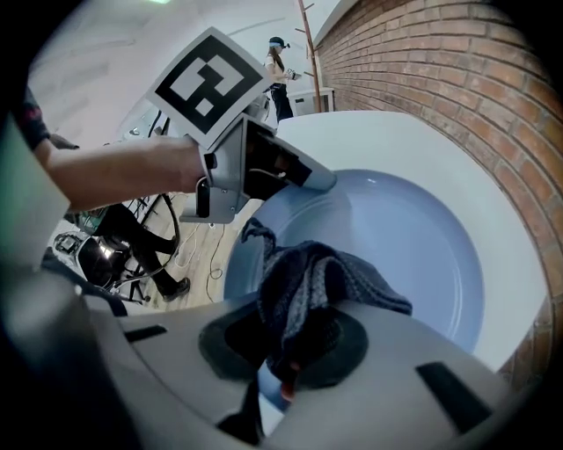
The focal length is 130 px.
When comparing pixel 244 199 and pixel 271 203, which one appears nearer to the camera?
pixel 244 199

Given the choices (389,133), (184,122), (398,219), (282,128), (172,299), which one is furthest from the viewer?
(172,299)

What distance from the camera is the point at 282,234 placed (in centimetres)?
16.9

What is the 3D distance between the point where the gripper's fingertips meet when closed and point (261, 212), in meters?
0.087

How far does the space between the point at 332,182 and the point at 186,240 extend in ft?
5.636

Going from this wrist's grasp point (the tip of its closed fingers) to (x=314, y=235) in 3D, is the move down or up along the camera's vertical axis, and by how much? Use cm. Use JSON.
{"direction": "up", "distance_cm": 3.7}

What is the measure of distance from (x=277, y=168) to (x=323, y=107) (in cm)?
220.3

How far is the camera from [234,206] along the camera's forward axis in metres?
0.131

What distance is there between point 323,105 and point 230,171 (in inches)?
87.45

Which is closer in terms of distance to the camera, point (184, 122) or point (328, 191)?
point (184, 122)

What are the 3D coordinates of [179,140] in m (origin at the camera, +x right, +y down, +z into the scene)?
(-0.090, -0.070, 0.083)

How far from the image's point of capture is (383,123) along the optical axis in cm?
33.3

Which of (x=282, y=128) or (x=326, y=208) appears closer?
(x=326, y=208)

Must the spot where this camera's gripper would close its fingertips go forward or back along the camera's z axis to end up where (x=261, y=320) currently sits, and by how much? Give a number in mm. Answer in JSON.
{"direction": "back", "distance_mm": 32}

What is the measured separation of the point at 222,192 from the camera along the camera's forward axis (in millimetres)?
118

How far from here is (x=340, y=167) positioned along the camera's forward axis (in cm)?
23.6

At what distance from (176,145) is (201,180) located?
0.039m

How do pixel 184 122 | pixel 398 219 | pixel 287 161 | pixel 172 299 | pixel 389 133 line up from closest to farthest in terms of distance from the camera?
1. pixel 184 122
2. pixel 287 161
3. pixel 398 219
4. pixel 389 133
5. pixel 172 299

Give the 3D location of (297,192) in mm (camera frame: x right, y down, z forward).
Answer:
(14, -38, 161)

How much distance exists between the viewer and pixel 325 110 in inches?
60.47

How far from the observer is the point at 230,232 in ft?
4.092

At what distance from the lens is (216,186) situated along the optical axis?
0.321ft

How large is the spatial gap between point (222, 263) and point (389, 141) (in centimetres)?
130.8

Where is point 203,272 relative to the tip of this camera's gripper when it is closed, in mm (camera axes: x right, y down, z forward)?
(-759, 406, 961)

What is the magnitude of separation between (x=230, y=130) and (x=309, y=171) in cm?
8.0

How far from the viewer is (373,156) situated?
23.7cm

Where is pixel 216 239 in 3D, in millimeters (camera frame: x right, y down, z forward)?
(-703, 164, 1241)
